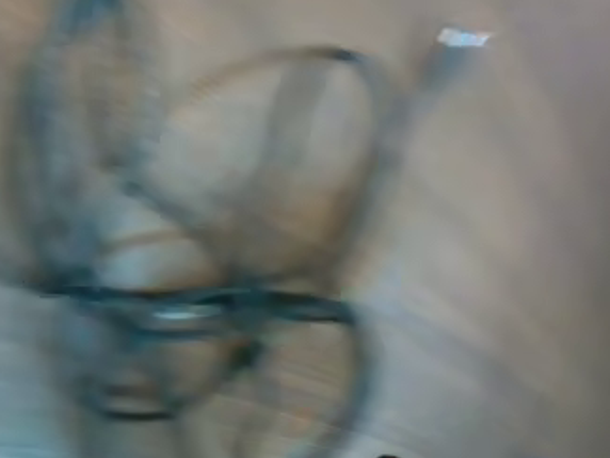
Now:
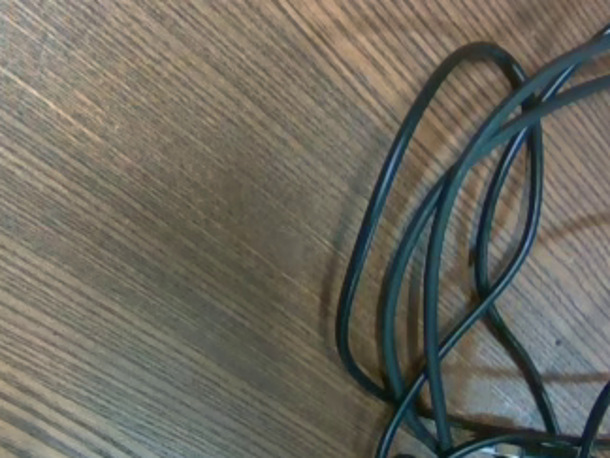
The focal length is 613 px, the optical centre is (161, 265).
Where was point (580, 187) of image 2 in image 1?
[183, 44]
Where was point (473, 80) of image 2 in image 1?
out of view
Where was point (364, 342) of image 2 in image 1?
[11, 245]
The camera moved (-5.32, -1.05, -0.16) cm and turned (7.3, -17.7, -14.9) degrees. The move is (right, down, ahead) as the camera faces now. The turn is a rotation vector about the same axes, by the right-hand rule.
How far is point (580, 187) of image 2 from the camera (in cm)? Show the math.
Same point in image 1: (183, 44)
Lens distortion: small
Corrected for the turn = (183, 44) rotated by (-7.3, 17.7, 14.9) degrees = (425, 154)
Disparity in x = 425 - 580 = -155 px
Pixels from centre = 425 - 161 = 264 px
Depth = (focal length * move right - pixels from centre * move ahead) / disparity = (613 * (-5.32) - 264 * (-0.16)) / (-155) = (-3261.16 - (-42.24)) / (-155) = -3218.92 / (-155) = 20.8 cm
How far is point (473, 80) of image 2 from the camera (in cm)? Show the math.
Same point in image 1: out of view, so can't triangulate
Estimated depth: about 17.8 cm
